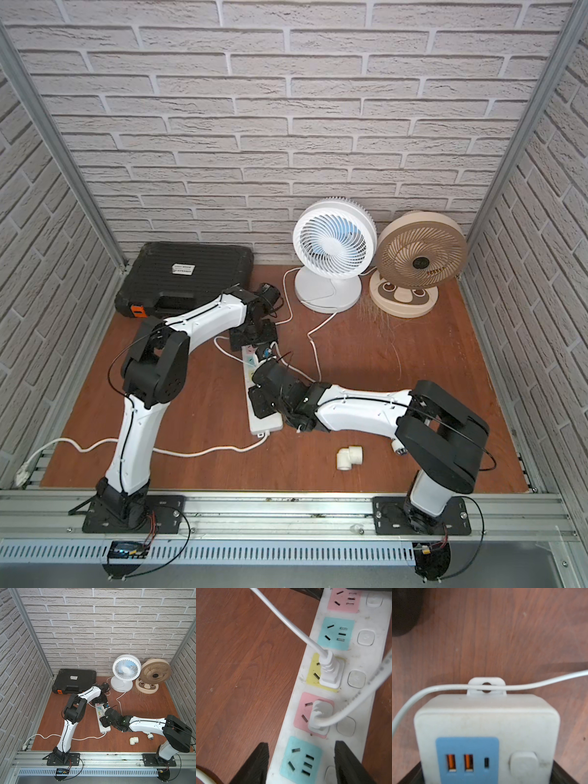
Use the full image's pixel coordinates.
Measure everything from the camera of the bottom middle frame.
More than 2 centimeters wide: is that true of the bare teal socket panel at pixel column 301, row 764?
yes
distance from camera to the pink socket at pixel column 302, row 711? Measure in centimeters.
13.2 centimeters
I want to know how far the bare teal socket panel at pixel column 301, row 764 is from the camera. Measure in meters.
0.121 meters
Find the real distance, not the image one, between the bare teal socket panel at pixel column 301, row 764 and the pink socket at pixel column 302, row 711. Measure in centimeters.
4.2 centimeters
